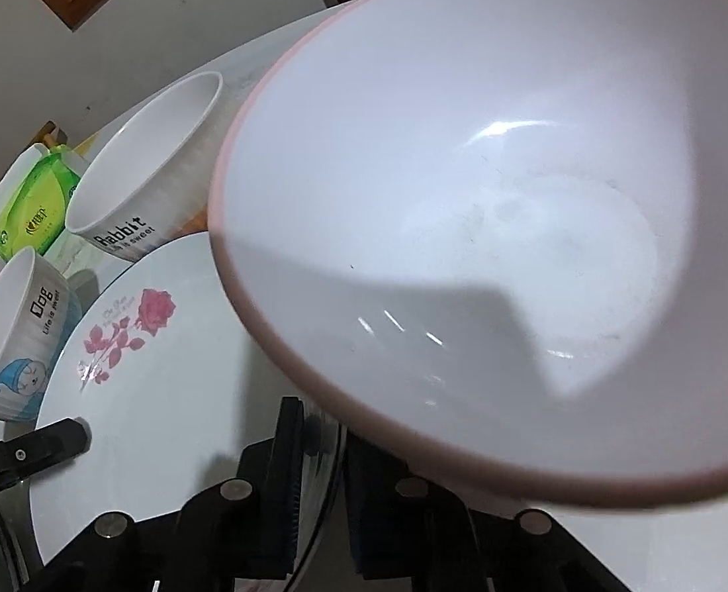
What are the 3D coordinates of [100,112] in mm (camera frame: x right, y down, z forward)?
(-827, -607, 1016)

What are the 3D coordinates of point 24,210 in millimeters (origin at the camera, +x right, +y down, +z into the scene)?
(-343, -92, 303)

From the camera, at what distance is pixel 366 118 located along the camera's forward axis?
0.376 feet

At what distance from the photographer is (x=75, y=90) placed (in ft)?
3.052

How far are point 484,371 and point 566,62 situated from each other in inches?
4.33

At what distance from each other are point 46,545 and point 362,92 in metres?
0.219

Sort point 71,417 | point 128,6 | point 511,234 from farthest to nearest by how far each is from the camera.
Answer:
1. point 128,6
2. point 71,417
3. point 511,234

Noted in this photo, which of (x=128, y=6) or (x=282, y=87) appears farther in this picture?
(x=128, y=6)

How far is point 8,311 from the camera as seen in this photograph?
0.681 feet

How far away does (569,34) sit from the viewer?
0.104 meters

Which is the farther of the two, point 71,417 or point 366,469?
point 71,417

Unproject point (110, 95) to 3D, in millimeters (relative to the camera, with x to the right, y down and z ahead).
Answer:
(-760, -632, 966)

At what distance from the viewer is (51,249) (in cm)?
33.3

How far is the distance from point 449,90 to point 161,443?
0.577 ft

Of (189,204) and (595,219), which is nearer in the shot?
(595,219)

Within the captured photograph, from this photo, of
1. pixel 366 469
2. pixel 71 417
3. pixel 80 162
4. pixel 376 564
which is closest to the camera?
pixel 376 564

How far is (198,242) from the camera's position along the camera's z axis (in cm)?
16.5

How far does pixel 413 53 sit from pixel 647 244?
3.95 inches

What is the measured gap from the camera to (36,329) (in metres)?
0.161

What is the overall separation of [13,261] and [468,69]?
28.7 cm

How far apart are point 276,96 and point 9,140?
174.4cm

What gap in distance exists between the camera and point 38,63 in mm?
815

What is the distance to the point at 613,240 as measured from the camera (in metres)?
0.121
